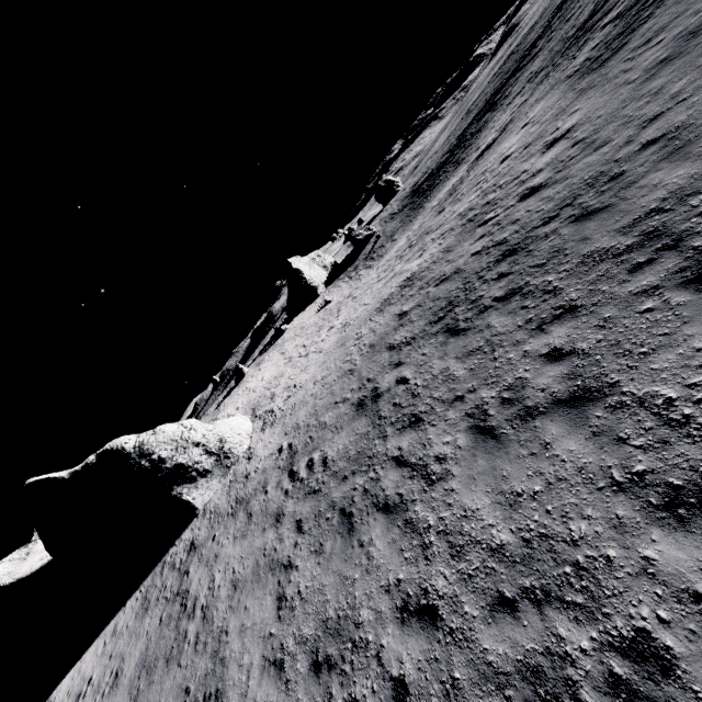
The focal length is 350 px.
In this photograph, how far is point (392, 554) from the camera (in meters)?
6.66

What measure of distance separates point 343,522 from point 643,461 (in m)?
6.40

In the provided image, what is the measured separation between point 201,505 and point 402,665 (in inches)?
633

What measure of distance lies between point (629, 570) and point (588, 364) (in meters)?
3.04

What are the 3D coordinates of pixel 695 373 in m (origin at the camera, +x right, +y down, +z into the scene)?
(4.27, 0.28, 4.35)

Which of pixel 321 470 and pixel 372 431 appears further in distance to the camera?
pixel 321 470

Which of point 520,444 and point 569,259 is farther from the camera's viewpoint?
point 569,259

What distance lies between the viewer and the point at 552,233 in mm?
9078

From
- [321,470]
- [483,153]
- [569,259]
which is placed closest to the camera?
[569,259]

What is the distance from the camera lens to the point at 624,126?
9336 mm

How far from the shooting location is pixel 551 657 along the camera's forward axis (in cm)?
383

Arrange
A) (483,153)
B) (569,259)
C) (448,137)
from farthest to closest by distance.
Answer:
(448,137), (483,153), (569,259)

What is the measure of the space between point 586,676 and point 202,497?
61.2 ft

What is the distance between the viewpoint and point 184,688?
30.5 ft

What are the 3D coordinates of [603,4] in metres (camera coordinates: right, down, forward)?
(14.17, -19.40, 19.67)

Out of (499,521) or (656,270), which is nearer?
(499,521)

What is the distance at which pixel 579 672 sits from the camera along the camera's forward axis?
3572 millimetres

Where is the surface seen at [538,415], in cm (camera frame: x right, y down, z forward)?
(316, 108, 593)

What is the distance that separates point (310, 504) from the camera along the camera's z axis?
34.5ft

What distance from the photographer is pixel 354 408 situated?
40.9ft

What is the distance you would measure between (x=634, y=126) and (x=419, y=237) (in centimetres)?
1815

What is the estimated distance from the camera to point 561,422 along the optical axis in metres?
5.48

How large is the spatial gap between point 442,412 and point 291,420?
11.1m
